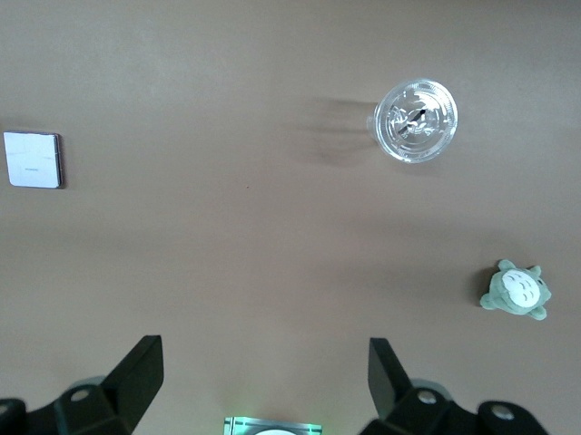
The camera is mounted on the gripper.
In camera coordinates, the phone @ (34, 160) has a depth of 54.7 cm.
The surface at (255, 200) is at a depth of 58.5 cm.
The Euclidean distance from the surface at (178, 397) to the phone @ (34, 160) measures 49.7 cm.
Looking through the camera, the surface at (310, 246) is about 60.7 cm away.
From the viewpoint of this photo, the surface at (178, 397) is 68.3 cm away.
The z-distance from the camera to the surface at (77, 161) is 56.5 cm.
